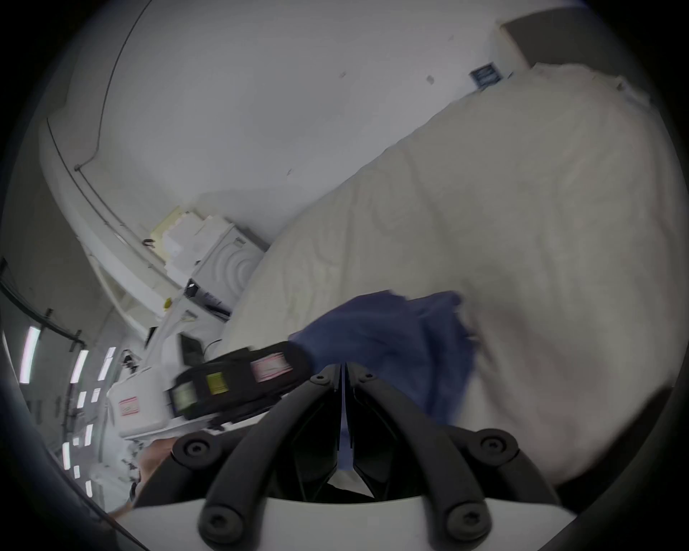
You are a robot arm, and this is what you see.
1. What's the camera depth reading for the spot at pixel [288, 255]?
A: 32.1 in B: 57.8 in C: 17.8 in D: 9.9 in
A
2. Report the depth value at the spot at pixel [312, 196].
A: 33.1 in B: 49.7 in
B
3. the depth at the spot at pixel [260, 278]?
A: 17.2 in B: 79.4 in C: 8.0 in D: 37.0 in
D
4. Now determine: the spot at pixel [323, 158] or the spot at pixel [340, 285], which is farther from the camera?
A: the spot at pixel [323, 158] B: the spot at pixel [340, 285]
A
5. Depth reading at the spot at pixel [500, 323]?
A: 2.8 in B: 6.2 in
B
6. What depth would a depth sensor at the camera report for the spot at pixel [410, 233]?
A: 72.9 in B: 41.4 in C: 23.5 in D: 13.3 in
D
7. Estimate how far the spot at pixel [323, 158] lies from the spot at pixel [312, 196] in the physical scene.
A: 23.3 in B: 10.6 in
B
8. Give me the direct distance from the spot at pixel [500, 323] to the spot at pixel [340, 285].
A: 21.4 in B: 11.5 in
B
